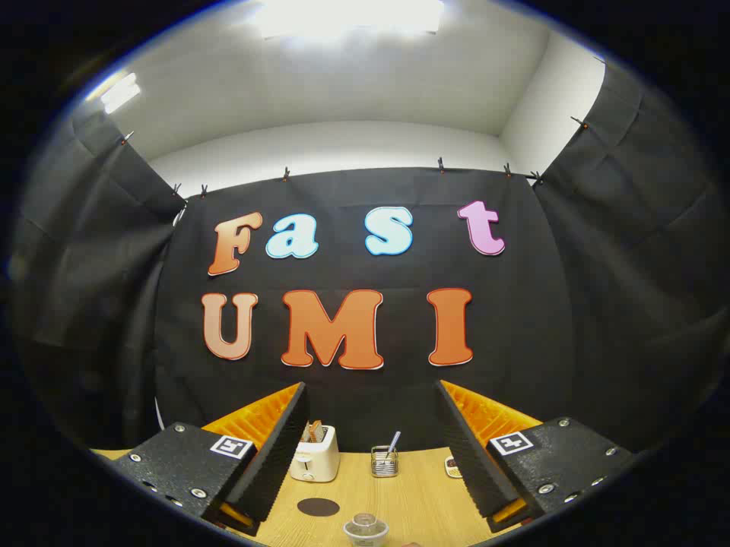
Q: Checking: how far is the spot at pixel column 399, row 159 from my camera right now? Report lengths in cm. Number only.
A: 185.9
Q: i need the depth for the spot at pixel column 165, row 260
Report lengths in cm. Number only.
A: 107.1
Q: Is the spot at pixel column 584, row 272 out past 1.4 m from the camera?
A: no
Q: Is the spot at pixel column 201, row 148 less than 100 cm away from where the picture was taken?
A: no
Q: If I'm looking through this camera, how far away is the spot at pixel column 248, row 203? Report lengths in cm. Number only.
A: 119.1
